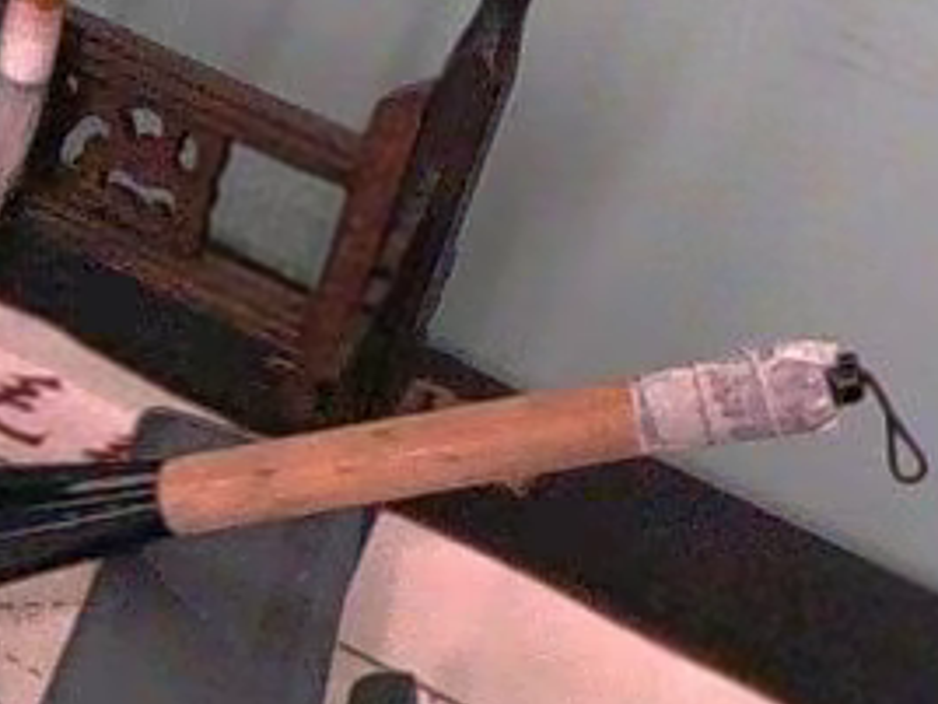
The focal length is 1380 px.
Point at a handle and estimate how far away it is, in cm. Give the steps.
Location: (775, 390)
Endpoints: (159, 493), (836, 381)
Size in the image = √((836 - 159)² + (493 - 381)²) = 686 px
Real size ≈ 11.2 cm
Distance from the camera = focal length · real size / size in the image = 1380 · 11.2 / 686 = 22.5 cm
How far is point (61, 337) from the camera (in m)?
0.38
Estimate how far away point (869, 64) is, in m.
0.39
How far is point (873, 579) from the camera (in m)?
0.43
